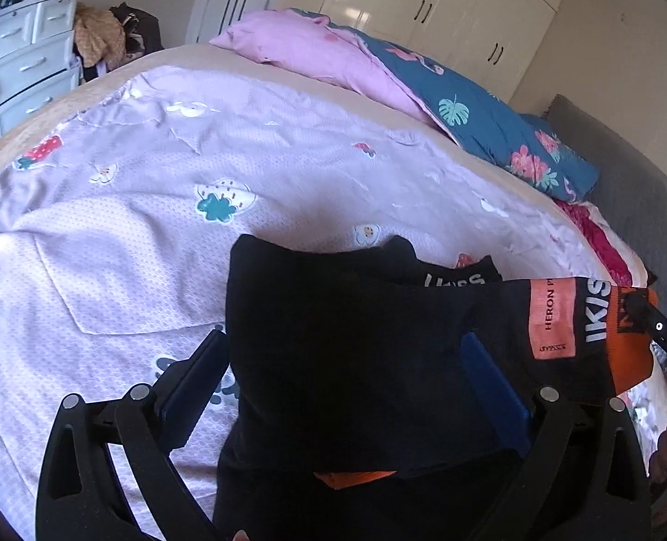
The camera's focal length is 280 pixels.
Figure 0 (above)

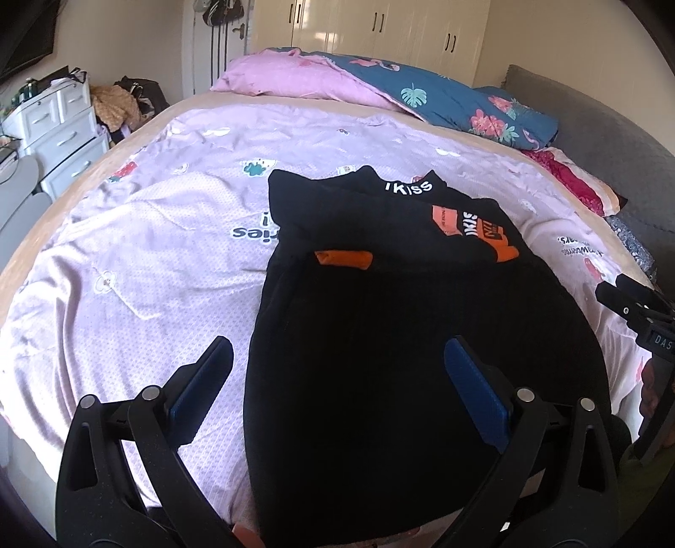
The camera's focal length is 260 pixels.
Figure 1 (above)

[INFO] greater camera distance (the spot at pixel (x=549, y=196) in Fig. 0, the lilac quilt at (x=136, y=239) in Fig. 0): the spot at pixel (x=549, y=196) in Fig. 0
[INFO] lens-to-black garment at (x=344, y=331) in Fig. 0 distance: 18.5 cm
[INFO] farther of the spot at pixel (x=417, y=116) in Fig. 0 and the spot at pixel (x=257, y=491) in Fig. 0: the spot at pixel (x=417, y=116) in Fig. 0
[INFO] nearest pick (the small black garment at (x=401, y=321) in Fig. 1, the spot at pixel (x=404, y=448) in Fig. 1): the spot at pixel (x=404, y=448) in Fig. 1
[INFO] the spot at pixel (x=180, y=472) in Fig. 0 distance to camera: 11.3 cm
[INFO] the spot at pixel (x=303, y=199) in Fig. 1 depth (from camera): 31.9 cm
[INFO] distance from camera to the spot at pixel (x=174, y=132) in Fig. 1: 50.2 cm
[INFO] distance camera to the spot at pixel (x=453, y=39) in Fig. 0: 170.6 cm
